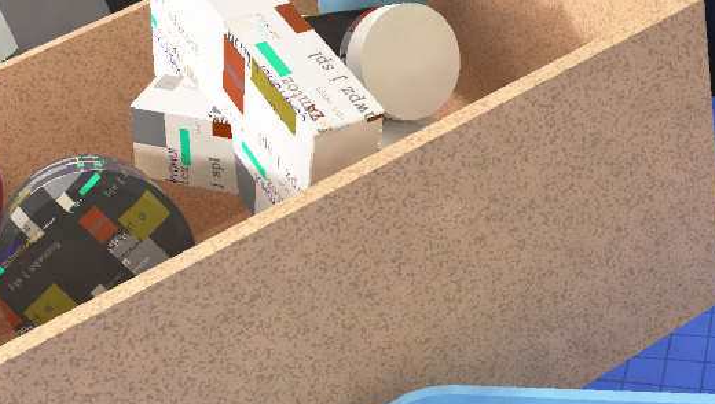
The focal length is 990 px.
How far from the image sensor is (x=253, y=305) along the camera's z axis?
15.00 inches

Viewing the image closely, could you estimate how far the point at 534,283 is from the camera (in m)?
0.447

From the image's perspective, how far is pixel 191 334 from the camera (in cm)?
37.3

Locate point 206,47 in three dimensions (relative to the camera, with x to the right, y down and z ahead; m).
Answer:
(-0.074, -0.076, 0.483)

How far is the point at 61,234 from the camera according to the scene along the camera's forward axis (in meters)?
0.409

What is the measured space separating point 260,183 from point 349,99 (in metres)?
0.079

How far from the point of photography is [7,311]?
1.346 feet

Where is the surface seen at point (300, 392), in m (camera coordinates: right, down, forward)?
(-0.024, 0.079, 0.409)

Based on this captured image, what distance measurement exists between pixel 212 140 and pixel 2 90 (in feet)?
0.572

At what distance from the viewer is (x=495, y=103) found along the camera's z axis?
1.308ft

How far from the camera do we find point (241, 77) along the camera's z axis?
1.494ft

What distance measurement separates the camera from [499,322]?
0.447 m

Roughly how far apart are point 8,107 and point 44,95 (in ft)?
0.074
